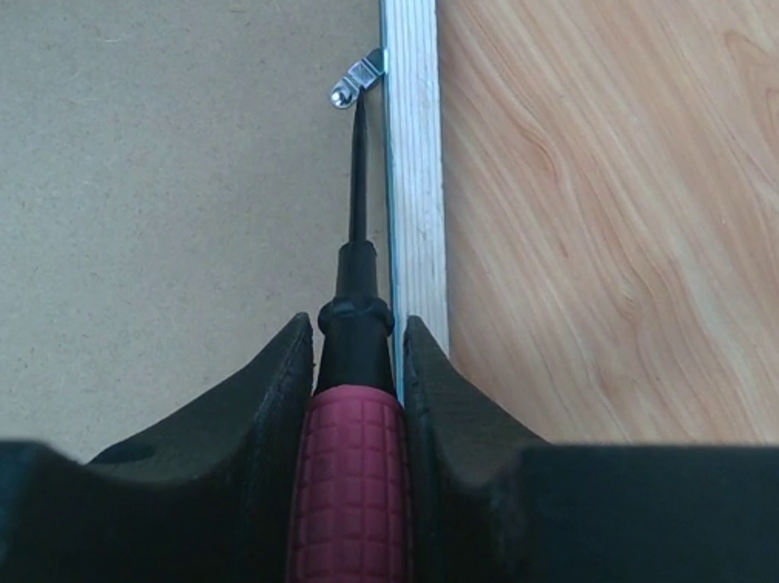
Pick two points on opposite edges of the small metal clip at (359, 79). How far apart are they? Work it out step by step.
True size: about 2.2 cm
Opposite edges: (333, 105), (383, 56)
Size in the image = sqrt((383 - 333)^2 + (105 - 56)^2) = 70 px
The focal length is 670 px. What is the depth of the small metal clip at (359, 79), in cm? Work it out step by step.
Depth = focal length * true size / size in the image = 670 * 2.2 / 70 = 21.1 cm
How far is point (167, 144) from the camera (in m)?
0.197
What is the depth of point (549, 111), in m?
0.220
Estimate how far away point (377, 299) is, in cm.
14.3
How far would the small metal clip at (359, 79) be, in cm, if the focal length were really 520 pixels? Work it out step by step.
Depth = focal length * true size / size in the image = 520 * 2.2 / 70 = 16.3 cm
